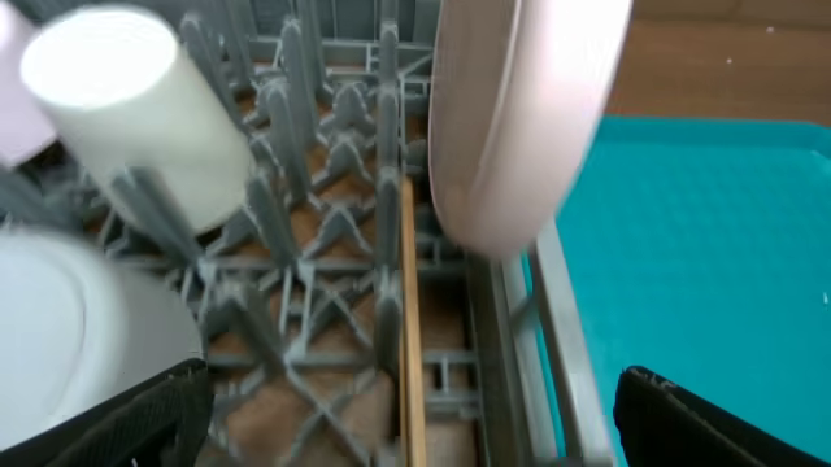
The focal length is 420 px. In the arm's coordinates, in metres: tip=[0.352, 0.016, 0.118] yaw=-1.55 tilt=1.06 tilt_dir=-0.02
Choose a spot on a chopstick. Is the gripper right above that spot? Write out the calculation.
Chopstick: pixel (414, 323)
Going straight down, the gripper lands at: (396, 446)
Offset right in the image ≈ 0.006 m
Offset up in the image ≈ 0.050 m
Image right, in the arm's axes = (cos(yaw), sin(yaw)) = (cos(-1.55), sin(-1.55)) = (0.021, -1.000)
Image up, in the arm's axes = (-sin(yaw), cos(yaw)) = (1.000, 0.021)
Move = offset right × image right + offset up × image up = 0.006 × (0.021, -1.000) + 0.050 × (1.000, 0.021) = (0.050, -0.005) m
New position = tip + move = (0.352, 0.016) + (0.050, -0.005) = (0.402, 0.011) m
Distance to move = √(0.050² + (-0.005)²) = 0.050 m
Lined up (within 0.02 m)? 0.050 ≥ 0.02, so no
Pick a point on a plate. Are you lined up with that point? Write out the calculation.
Plate: pixel (521, 117)
Going straight down, the gripper lands at: (396, 446)
Offset right in the image ≈ 0.027 m
Offset up in the image ≈ 0.065 m
Image right, in the arm's axes = (cos(yaw), sin(yaw)) = (cos(-1.55), sin(-1.55)) = (0.021, -1.000)
Image up, in the arm's axes = (-sin(yaw), cos(yaw)) = (1.000, 0.021)
Move = offset right × image right + offset up × image up = 0.027 × (0.021, -1.000) + 0.065 × (1.000, 0.021) = (0.066, -0.026) m
New position = tip + move = (0.352, 0.016) + (0.066, -0.026) = (0.418, -0.010) m
Distance to move = √(0.066² + (-0.026)²) = 0.071 m
Lined up (within 0.02 m)? 0.071 ≥ 0.02, so no
